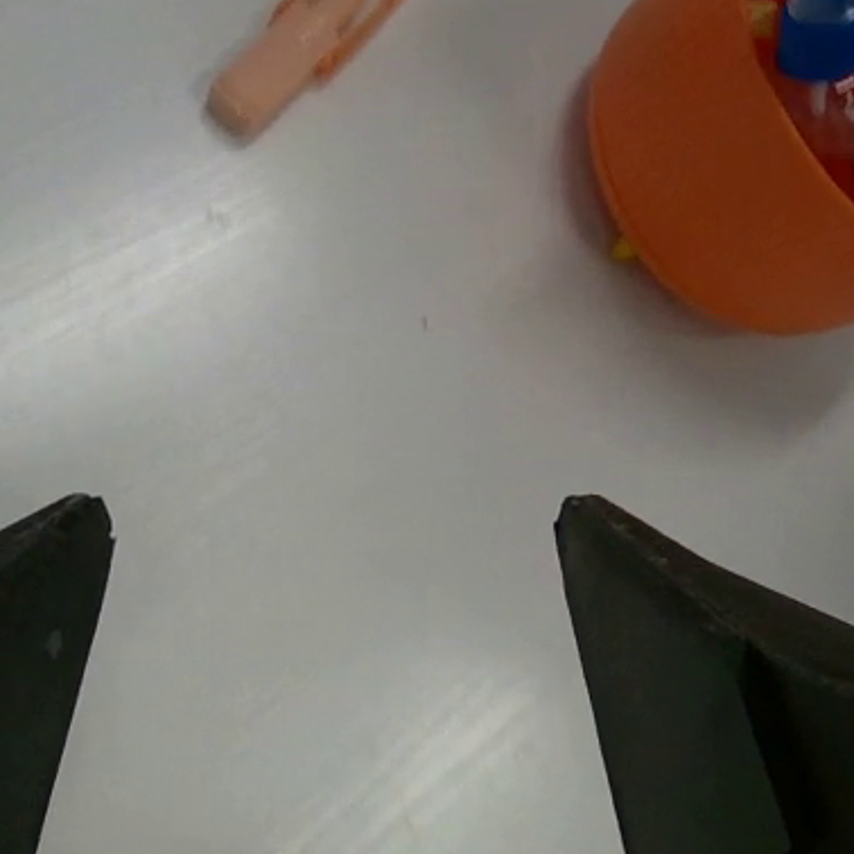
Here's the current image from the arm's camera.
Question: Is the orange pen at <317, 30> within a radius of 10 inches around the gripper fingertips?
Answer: yes

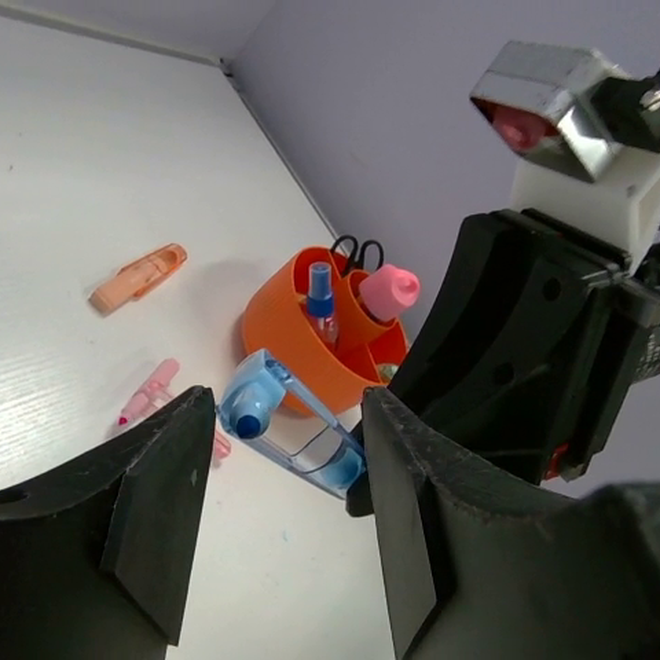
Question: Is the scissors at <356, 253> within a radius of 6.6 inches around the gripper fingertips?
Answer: no

